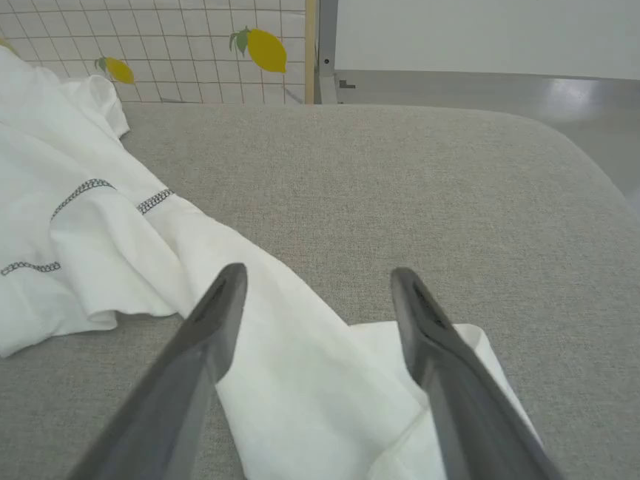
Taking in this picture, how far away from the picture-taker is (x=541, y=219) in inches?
11.14

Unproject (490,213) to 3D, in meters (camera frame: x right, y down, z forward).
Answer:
(0.128, -0.020, 0.277)

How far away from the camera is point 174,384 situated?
69 mm

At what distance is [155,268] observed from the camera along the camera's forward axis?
204mm

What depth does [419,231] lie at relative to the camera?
0.255 meters

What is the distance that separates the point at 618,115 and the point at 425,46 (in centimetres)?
60.2

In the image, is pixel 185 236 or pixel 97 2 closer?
pixel 185 236

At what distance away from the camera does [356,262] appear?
23.2 centimetres

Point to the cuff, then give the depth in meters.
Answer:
[335,390], 0.177 meters

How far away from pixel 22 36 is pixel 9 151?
27.66 inches

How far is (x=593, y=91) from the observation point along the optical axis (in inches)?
43.81

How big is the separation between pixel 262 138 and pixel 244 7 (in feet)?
1.743

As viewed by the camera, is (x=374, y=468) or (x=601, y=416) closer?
(x=374, y=468)

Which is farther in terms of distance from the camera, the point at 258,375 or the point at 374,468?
the point at 258,375

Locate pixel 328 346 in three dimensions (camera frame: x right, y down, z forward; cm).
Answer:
(0.4, 5.5, 18.6)

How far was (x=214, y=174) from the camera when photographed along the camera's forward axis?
279 mm

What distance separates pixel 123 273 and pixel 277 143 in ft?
0.555

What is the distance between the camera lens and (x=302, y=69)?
793 millimetres
